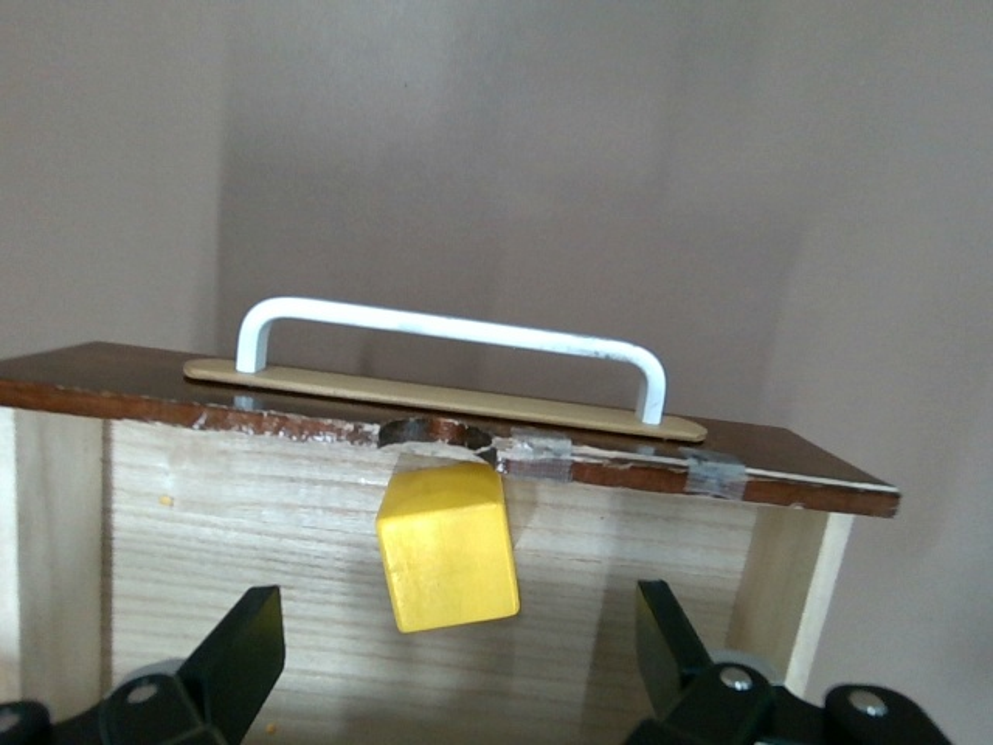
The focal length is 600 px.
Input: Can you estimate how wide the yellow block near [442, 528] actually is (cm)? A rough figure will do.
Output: 5 centimetres
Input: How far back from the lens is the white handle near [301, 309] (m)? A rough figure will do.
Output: 0.22 metres
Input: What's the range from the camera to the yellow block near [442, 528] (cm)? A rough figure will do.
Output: 22 centimetres
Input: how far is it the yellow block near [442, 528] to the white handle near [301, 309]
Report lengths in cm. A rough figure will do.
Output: 10 centimetres
